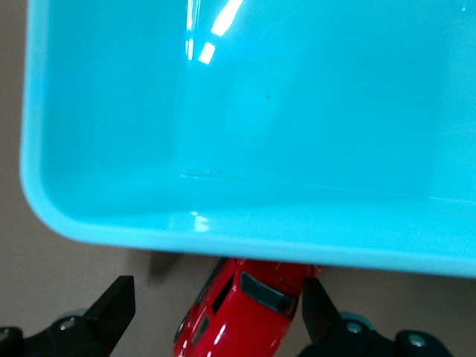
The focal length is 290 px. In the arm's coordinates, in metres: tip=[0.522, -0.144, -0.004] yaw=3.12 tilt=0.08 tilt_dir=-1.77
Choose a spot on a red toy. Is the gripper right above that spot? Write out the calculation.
Red toy: pixel (242, 309)
Spot straight below the gripper: (220, 284)
Offset right in the picture ≈ 0.011 m
Offset up in the picture ≈ -0.001 m
Picture right, in the arm's axes = (cos(yaw), sin(yaw)) = (cos(3.12), sin(3.12)) = (-1.000, 0.022)
Picture up, in the arm's axes = (-sin(yaw), cos(yaw)) = (-0.022, -1.000)
Move = offset right × picture right + offset up × picture up = 0.011 × (-1.000, 0.022) + (-0.001) × (-0.022, -1.000) = (-0.011, 0.001) m
New position = tip + move = (0.522, -0.144) + (-0.011, 0.001) = (0.511, -0.143) m
Distance to move = √((-0.011)² + 0.001²) = 0.011 m
Lined up (within 0.02 m)? 0.011 < 0.02, so yes
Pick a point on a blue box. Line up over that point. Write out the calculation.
Blue box: pixel (223, 223)
Spot straight below the gripper: (220, 284)
Offset right in the picture ≈ 0.005 m
Offset up in the picture ≈ 0.049 m
Picture right, in the arm's axes = (cos(yaw), sin(yaw)) = (cos(3.12), sin(3.12)) = (-1.000, 0.022)
Picture up, in the arm's axes = (-sin(yaw), cos(yaw)) = (-0.022, -1.000)
Move = offset right × picture right + offset up × picture up = 0.005 × (-1.000, 0.022) + 0.049 × (-0.022, -1.000) = (-0.006, -0.049) m
New position = tip + move = (0.522, -0.144) + (-0.006, -0.049) = (0.516, -0.193) m
Distance to move = √((-0.006)² + (-0.049)²) = 0.049 m
Lined up to begin with (within 0.02 m)? 0.049 ≥ 0.02, so no
